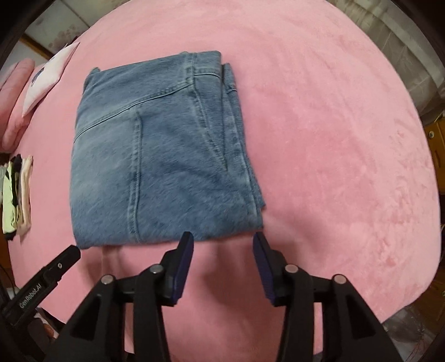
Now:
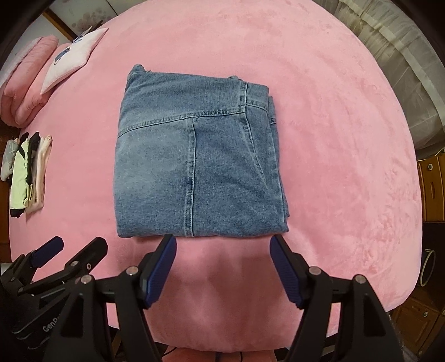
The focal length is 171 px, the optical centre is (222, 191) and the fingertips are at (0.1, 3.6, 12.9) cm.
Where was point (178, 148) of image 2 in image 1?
[123, 141]
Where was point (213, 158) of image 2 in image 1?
[159, 145]
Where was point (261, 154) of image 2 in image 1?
[216, 128]
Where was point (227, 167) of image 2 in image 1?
[174, 152]
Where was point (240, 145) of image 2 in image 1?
[187, 121]
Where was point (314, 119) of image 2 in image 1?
[286, 76]
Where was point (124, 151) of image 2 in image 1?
[75, 156]
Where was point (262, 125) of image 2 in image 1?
[215, 93]
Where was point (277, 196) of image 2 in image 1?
[243, 179]
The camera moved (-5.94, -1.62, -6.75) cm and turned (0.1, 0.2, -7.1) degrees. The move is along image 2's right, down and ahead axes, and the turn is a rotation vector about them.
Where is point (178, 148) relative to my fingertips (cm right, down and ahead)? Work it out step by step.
In image 1: (123, 141)
Lens distortion: too large to triangulate
Depth ≈ 27.3 cm
Right of the camera ≈ -7.2 cm
Down from the camera ≈ -7.1 cm
From the fingertips = (right, down, depth) - fingertips = (-7.2, -7.1, 27.3) - (0.1, 3.6, 12.9) = (-7.3, -10.7, 14.4) cm
Between the fingers? no
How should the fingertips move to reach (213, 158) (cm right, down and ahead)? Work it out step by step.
In image 1: (159, 145)
Lens distortion: too large to triangulate
Depth ≈ 26.9 cm
Right of the camera = (x - centre x) · depth / focal length = (213 - 222) · 26.9 / 171 = -1.4 cm
Down from the camera = (y - centre y) · depth / focal length = (158 - 191) · 26.9 / 171 = -5.2 cm
From the fingertips = (right, down, depth) - fingertips = (-1.4, -5.2, 26.9) - (0.1, 3.6, 12.9) = (-1.5, -8.8, 14.0) cm
Between the fingers? no
